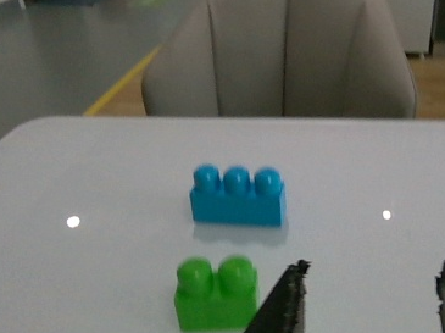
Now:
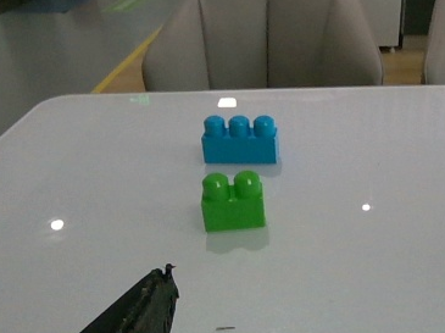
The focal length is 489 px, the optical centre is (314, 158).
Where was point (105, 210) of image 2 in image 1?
[65, 284]
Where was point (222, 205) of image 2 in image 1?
[202, 302]
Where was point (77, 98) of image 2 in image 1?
[66, 120]
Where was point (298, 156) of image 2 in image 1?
[308, 215]
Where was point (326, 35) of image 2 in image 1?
[351, 56]
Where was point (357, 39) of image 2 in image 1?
[387, 62]
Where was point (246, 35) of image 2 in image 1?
[261, 52]
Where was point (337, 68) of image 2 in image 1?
[362, 94]
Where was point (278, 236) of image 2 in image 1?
out of view
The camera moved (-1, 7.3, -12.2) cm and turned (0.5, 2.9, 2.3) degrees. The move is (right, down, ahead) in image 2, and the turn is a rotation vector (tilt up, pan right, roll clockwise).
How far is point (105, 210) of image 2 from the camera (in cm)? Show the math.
Match in image 1: (65, 284)
Lens distortion: small
Corrected for the turn = (65, 284) rotated by (-0.5, -2.9, -2.3) degrees = (38, 303)
Parallax in y = 303 - 210 = 93 px
Pixels from centre = 303 - 158 = 145 px
Depth = (focal length * move down - pixels from centre * move ahead) / parallax = (489 * 7.3 - 145 * (-12.2)) / 93 = (3569.7 - (-1769)) / 93 = 5338.7 / 93 = 57.4 cm
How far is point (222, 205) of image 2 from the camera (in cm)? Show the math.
Match in image 1: (202, 302)
Lens distortion: small
Corrected for the turn = (202, 302) rotated by (-0.5, -2.9, -2.3) degrees = (181, 313)
Parallax in y = 313 - 205 = 108 px
Pixels from centre = 313 - 158 = 155 px
Depth = (focal length * move down - pixels from centre * move ahead) / parallax = (489 * 7.3 - 155 * (-12.2)) / 108 = (3569.7 - (-1891)) / 108 = 5460.7 / 108 = 50.6 cm
